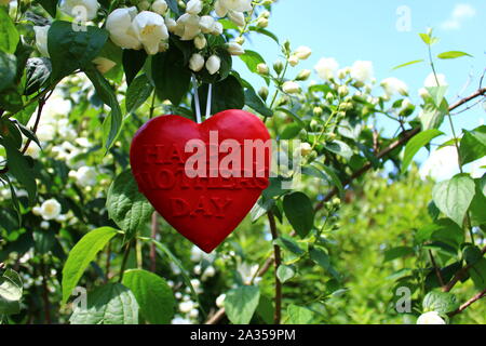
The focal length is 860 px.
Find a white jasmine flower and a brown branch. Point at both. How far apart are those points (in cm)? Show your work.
White jasmine flower: at (123, 28), depth: about 45.0 cm
Brown branch: at (277, 267), depth: about 66.1 cm
Gap across the image: about 17.3 cm
Depth gap = 66.1 - 45.0 = 21.1 cm
Straight-line distance = sqrt(gap across the image^2 + depth gap^2) = sqrt(17.3^2 + 21.1^2) = 27.3 cm
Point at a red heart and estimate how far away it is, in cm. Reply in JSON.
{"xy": [199, 194], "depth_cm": 47.3}
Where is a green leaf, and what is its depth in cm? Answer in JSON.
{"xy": [83, 257], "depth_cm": 57.7}
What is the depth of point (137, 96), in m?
0.527
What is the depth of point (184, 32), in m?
0.468
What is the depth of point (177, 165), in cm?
46.9
